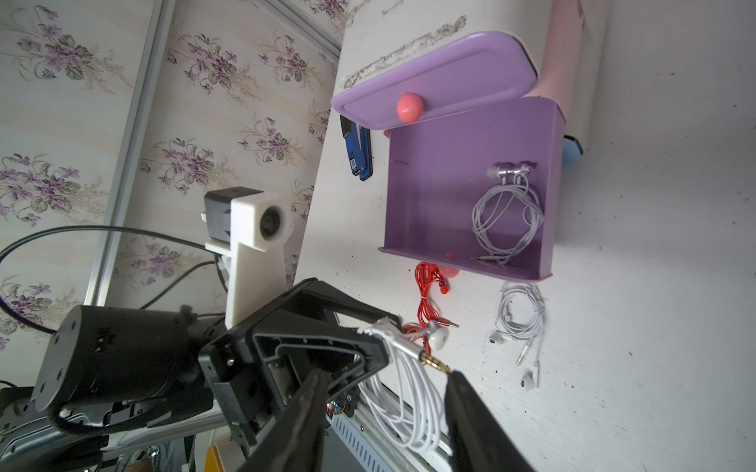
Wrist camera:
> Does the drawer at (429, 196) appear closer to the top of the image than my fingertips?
yes
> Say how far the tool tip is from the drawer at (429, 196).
28.8 cm
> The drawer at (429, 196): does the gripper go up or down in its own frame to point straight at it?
down
